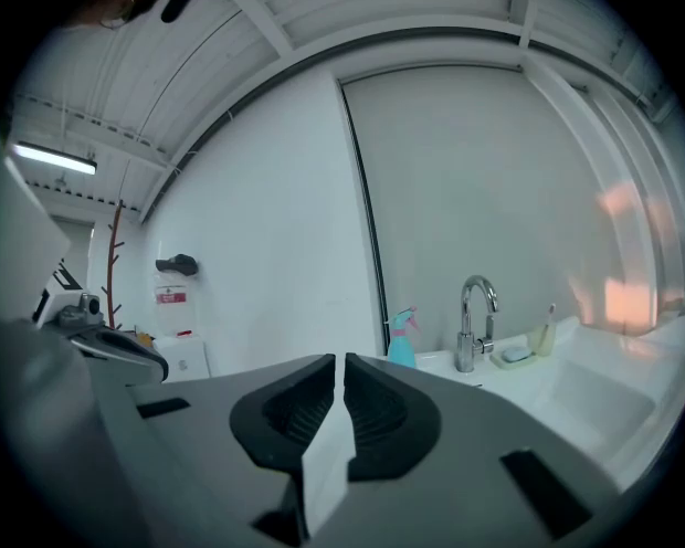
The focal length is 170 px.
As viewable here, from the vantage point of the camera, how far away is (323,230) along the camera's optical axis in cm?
60.5

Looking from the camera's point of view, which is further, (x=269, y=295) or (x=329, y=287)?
(x=269, y=295)

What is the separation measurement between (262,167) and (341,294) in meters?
0.81

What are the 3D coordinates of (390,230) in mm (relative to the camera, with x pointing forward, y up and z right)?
(671, 183, 201)

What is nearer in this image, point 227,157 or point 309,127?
point 309,127

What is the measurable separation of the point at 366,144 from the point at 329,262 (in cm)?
68.0

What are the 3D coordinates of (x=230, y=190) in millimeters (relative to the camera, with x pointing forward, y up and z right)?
(856, 514, -693)

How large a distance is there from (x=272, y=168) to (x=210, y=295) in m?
0.79

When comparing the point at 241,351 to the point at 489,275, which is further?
the point at 241,351

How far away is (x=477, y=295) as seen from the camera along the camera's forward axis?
0.54m

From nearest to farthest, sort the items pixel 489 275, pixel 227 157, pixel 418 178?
pixel 489 275
pixel 418 178
pixel 227 157

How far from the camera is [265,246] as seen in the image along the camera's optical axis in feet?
2.29

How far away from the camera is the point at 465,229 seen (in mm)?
571

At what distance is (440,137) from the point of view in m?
0.62

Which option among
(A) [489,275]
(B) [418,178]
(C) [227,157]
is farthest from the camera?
(C) [227,157]

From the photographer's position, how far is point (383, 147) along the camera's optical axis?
0.71 m

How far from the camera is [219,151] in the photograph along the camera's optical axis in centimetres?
101.9

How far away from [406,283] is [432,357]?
0.29 meters

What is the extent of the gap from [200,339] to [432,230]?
1.40 meters

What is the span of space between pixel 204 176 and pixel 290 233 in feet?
3.97

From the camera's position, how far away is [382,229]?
2.235 ft

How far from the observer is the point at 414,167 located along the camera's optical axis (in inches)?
25.77

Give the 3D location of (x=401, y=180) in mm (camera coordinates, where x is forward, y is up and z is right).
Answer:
(671, 421, 266)
